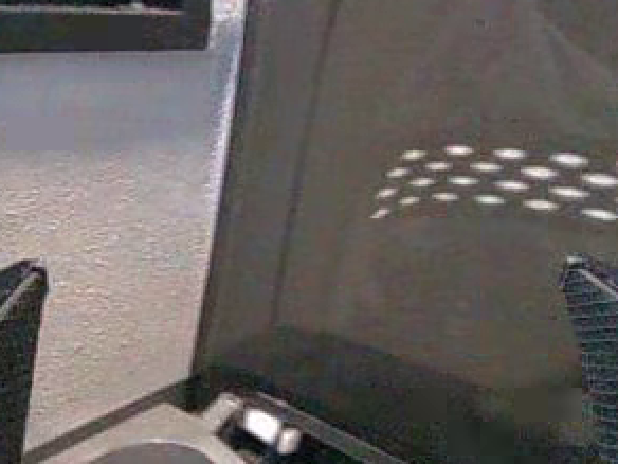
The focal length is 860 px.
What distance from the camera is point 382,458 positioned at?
0.367 metres

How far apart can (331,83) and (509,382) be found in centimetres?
13.7

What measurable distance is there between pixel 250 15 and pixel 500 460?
21.2cm

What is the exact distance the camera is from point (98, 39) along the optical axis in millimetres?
502

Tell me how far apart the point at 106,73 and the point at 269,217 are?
19.7cm

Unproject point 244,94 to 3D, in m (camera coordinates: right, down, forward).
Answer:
(-0.030, -0.062, 0.386)

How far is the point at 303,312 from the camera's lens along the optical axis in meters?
0.389

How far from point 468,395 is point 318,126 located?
12.5 cm

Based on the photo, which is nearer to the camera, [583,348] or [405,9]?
[583,348]

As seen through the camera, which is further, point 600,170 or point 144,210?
point 144,210

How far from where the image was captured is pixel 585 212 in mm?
313

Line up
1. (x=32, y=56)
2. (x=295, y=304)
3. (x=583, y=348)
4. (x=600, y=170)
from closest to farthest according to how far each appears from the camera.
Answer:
(x=583, y=348) → (x=600, y=170) → (x=295, y=304) → (x=32, y=56)

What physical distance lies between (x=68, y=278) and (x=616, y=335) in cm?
48.9

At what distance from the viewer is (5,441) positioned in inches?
3.59

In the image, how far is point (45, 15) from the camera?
47.0 cm

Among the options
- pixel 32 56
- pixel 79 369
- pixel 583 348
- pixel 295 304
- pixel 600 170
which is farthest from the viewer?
pixel 79 369

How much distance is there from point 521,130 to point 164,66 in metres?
0.305

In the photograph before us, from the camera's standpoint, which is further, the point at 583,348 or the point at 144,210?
the point at 144,210

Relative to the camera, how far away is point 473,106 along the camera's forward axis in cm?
32.9

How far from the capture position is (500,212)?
33.1cm

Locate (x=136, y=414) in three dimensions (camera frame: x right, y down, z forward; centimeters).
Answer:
(-8.2, 8.5, 40.3)

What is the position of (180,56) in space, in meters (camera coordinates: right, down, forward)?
(-0.087, -0.118, 0.567)

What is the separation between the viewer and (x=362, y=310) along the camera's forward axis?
1.223 ft
